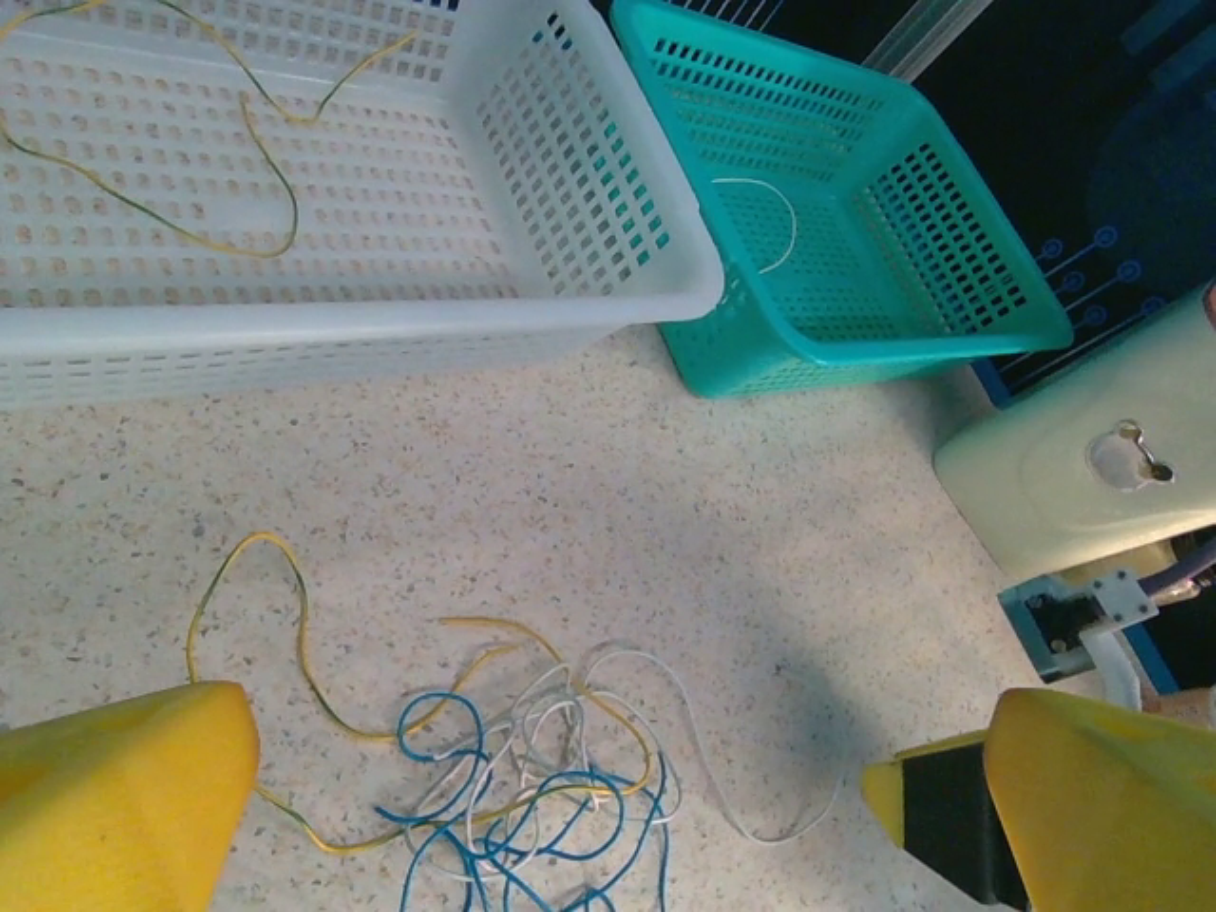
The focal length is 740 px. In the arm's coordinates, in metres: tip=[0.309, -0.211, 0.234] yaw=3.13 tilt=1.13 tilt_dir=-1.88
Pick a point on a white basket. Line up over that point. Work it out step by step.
White basket: pixel (500, 204)
Spot straight below the gripper: (284, 848)
Gap right in the picture ~ 0.036 m
Gap up in the picture ~ 0.339 m
Picture right, in the arm's axes = (cos(yaw), sin(yaw)) = (cos(3.13), sin(3.13)) = (-1.000, 0.012)
Picture up, in the arm's axes = (-sin(yaw), cos(yaw)) = (-0.012, -1.000)
Move = gap right * picture right + gap up * picture up = 0.036 * (-1.000, 0.012) + 0.339 * (-0.012, -1.000) = (-0.040, -0.339) m
Target = tip + move = (0.309, -0.211) + (-0.040, -0.339) = (0.269, -0.550) m
Distance to move = sqrt((-0.040)**2 + (-0.339)**2) = 0.341 m
Lined up before moving (within 0.02 m)? 0.341 >= 0.02, so no
